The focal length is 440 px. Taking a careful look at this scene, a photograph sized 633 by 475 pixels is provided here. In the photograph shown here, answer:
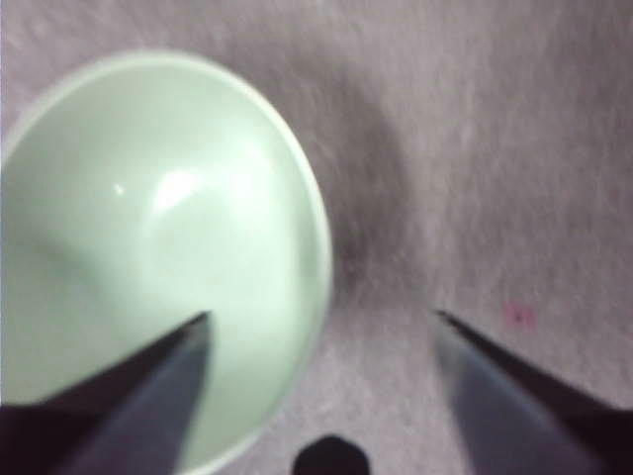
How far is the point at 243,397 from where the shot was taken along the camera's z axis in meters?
0.155

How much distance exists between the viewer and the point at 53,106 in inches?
6.08

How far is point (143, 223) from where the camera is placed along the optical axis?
0.203 metres

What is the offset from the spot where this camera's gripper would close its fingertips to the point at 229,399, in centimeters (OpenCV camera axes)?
(-3.3, 3.2, 2.4)

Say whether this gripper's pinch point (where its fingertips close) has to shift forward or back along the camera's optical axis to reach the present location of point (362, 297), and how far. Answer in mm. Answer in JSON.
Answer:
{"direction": "forward", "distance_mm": 42}

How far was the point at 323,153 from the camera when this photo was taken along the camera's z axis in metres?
0.187

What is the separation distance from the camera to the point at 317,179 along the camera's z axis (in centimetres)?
18.7

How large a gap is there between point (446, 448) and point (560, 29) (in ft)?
0.522

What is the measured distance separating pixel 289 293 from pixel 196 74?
87 mm

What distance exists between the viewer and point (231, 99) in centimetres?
14.3

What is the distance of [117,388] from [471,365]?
7.8 centimetres

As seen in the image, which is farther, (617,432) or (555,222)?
(555,222)

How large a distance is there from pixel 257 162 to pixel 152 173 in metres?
0.051

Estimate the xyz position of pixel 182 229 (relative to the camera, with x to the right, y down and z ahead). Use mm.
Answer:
(-64, -3, 200)

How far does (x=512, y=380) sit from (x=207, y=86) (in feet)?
0.397

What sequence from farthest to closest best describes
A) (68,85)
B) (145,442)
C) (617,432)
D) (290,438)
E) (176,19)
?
1. (176,19)
2. (290,438)
3. (68,85)
4. (145,442)
5. (617,432)

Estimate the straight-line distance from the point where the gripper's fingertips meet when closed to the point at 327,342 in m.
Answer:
0.048

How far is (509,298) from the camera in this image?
0.161 metres

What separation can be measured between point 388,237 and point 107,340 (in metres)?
0.123

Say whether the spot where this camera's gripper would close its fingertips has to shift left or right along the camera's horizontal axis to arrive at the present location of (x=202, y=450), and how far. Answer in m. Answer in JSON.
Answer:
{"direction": "left", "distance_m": 0.036}

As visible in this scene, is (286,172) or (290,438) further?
(290,438)

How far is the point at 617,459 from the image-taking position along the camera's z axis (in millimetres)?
64

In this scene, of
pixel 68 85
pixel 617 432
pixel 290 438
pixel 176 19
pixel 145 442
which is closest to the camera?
pixel 617 432

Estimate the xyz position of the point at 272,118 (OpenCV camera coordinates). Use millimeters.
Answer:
(-15, -34, 129)

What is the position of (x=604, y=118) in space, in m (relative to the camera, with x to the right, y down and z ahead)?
(0.099, -0.042, 0.158)

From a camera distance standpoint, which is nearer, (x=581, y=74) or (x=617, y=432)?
(x=617, y=432)

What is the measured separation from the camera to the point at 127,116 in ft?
0.549
